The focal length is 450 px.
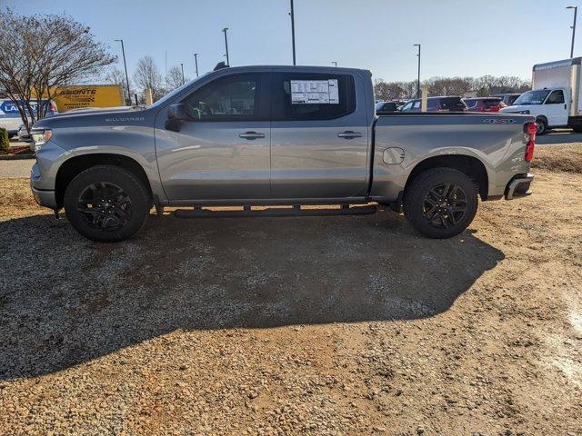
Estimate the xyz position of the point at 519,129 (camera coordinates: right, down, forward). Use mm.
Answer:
(2589, -1004, 5047)

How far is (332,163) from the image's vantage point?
4.91 meters

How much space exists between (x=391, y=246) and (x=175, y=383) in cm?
305

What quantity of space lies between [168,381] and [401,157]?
344cm

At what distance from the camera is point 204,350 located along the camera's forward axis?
3057 millimetres

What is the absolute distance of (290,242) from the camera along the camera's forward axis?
5.17m

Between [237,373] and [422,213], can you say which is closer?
[237,373]

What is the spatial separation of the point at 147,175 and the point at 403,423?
3587mm

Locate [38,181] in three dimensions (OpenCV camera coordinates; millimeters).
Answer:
(-2735, -399, 4832)

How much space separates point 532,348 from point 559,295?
106 centimetres

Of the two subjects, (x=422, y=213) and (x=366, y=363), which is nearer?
(x=366, y=363)

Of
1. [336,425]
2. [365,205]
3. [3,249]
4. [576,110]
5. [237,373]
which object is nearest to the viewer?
[336,425]

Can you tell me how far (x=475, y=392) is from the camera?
265cm

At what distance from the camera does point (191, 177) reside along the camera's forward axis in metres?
4.83

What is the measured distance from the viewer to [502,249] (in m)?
5.06

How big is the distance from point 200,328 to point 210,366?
0.51 meters

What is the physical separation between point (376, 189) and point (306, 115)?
3.78 ft

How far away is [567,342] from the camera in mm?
3154

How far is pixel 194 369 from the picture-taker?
2.85 m

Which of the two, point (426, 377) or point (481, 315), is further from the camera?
point (481, 315)

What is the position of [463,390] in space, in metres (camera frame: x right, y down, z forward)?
(1.03, 1.03, 2.67)

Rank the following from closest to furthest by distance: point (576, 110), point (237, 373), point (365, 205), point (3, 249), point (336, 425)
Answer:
point (336, 425)
point (237, 373)
point (3, 249)
point (365, 205)
point (576, 110)

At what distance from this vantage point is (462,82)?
70.4 meters
